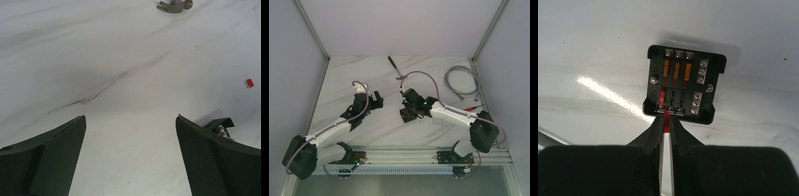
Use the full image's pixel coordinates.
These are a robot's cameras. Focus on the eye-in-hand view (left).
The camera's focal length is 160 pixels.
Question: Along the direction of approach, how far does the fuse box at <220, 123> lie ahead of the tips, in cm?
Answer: It's 6.5 cm.

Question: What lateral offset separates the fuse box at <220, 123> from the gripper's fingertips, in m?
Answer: Just about 0.168 m right.

